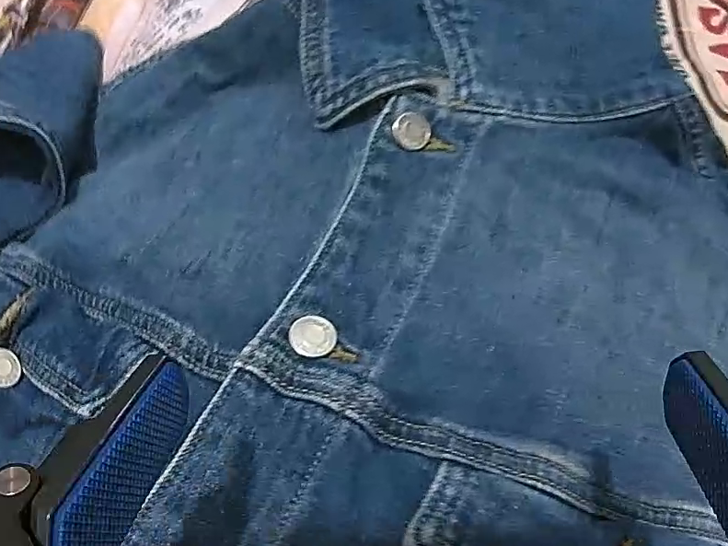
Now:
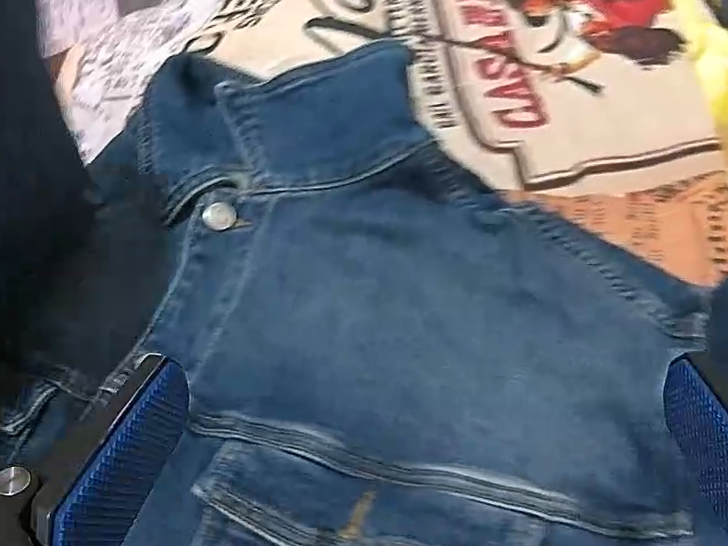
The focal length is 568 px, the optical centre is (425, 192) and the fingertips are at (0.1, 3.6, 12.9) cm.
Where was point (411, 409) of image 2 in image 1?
[658, 428]
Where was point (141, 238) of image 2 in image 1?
[284, 140]
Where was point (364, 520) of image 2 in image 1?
out of view
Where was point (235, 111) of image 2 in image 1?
out of view
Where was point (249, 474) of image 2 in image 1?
[478, 518]
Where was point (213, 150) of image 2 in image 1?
[403, 41]
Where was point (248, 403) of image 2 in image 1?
[458, 406]
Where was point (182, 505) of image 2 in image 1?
out of view
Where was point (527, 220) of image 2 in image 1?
out of view
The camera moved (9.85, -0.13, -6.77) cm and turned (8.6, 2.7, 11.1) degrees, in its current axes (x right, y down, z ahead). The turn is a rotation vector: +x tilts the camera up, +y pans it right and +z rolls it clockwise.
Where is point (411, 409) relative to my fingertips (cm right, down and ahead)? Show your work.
Match in image 1: (658, 428)
Lens distortion: too large to triangulate
Depth by eye ≈ 23.2 cm
Right of the camera ≈ -0.6 cm
Down from the camera ≈ 9.4 cm
Offset = (right, down, depth) - fingertips = (-0.6, 9.4, 23.2) - (0.1, 3.6, 12.9) = (-0.7, 5.8, 10.3) cm
Between the fingers? no
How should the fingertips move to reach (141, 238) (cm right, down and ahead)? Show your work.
Match in image 1: (284, 140)
Lens distortion: too large to triangulate
Depth by eye ≈ 31.1 cm
Right of the camera ≈ -17.1 cm
Down from the camera ≈ 2.8 cm
Offset = (right, down, depth) - fingertips = (-17.1, 2.8, 31.1) - (0.1, 3.6, 12.9) = (-17.2, -0.8, 18.2) cm
Between the fingers? no
